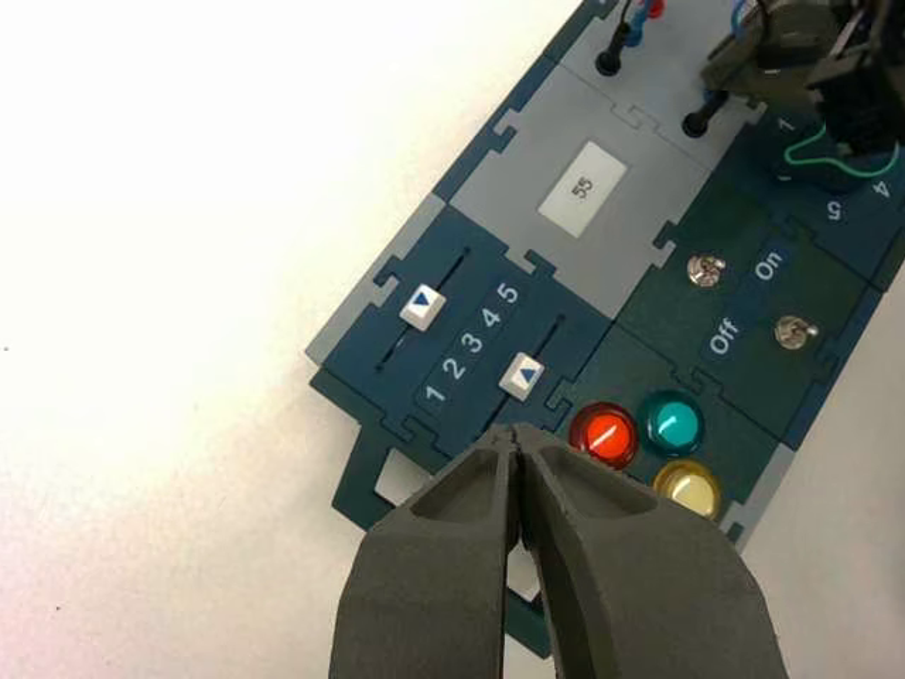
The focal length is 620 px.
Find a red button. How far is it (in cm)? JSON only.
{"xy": [605, 434], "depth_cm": 28.2}
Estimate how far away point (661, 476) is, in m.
0.287
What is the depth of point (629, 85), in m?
0.325
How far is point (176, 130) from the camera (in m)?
0.384
